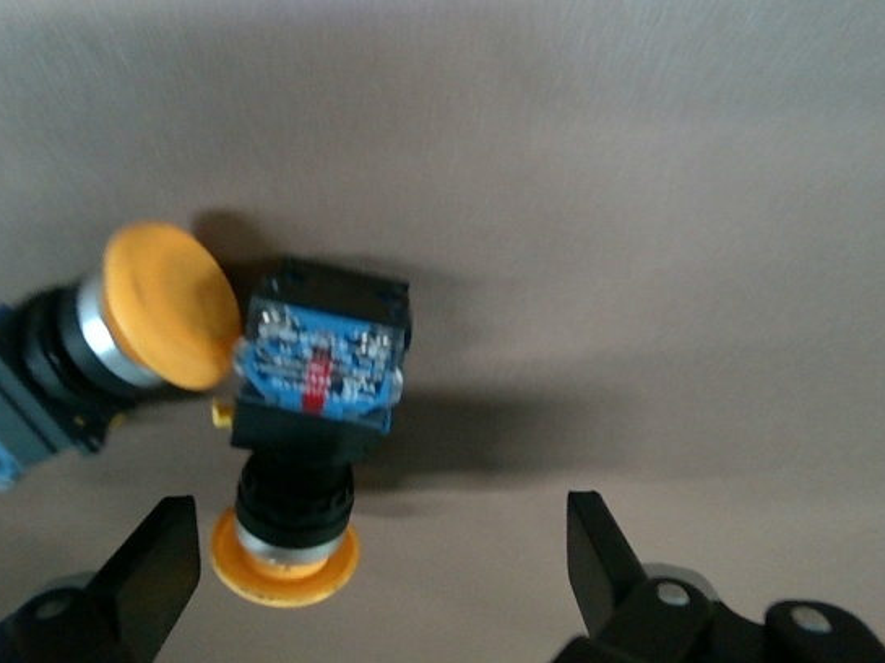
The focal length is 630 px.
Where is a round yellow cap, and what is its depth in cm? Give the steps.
Pixel: (169, 301)
Endpoints: (172, 225), (172, 382)
Span in the image = 382 - 225 = 157 px
Real span ≈ 3.6 cm
Distance = focal length · real span / span in the image = 630 · 3.6 / 157 = 14.4 cm
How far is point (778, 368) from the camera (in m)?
0.163
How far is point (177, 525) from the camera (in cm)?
14.0
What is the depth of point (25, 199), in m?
0.151
